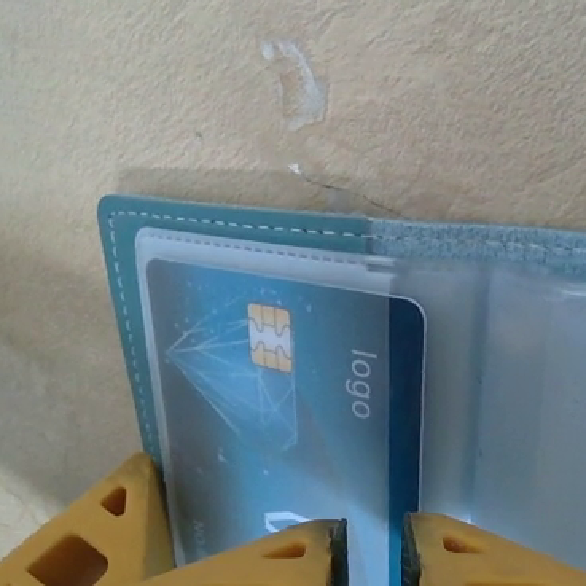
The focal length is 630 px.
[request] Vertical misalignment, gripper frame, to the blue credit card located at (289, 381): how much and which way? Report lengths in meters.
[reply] 0.016 m up.
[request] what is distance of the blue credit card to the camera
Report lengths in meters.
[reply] 0.104 m.
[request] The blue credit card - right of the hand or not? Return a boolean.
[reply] False
